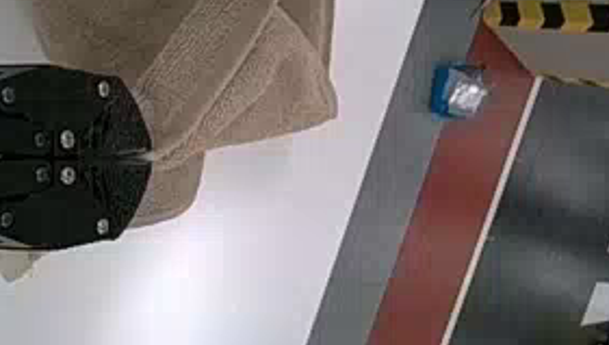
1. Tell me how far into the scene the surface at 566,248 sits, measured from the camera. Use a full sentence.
From the viewpoint of this photo, the surface at 566,248 is 4190 mm away.
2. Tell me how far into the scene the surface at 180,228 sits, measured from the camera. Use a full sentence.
From the viewpoint of this photo, the surface at 180,228 is 371 mm away.
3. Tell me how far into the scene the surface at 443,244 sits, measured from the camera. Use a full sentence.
From the viewpoint of this photo, the surface at 443,244 is 2488 mm away.
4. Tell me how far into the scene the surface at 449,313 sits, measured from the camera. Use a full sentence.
From the viewpoint of this photo, the surface at 449,313 is 2778 mm away.
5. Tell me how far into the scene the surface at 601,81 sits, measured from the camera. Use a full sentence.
From the viewpoint of this photo, the surface at 601,81 is 2411 mm away.
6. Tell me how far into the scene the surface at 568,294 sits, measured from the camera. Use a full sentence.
From the viewpoint of this photo, the surface at 568,294 is 4642 mm away.
